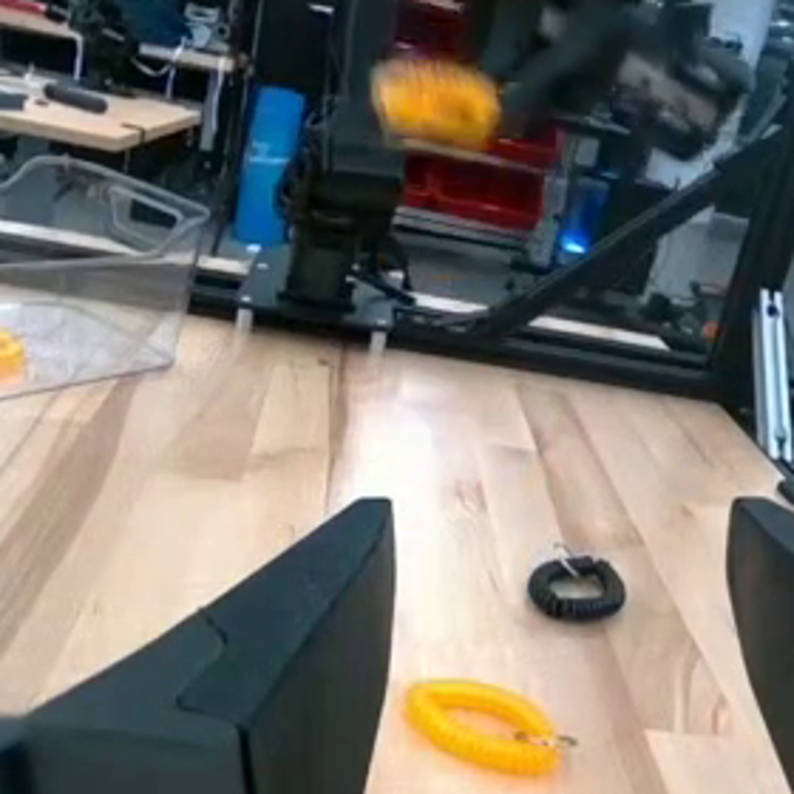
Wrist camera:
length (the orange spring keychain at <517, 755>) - 6.2 centimetres
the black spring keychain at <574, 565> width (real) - 4.8 centimetres
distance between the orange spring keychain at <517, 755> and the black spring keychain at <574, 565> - 14.7 centimetres
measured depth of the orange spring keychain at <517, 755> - 34.5 centimetres
